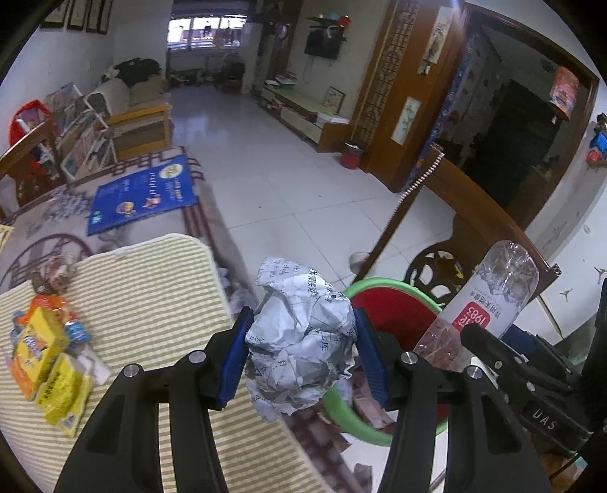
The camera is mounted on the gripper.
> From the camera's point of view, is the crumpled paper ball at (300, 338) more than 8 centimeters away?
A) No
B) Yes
B)
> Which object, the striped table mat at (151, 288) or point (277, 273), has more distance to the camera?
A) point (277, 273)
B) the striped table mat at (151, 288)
B)
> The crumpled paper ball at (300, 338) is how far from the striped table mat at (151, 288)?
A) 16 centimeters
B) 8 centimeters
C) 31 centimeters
C)
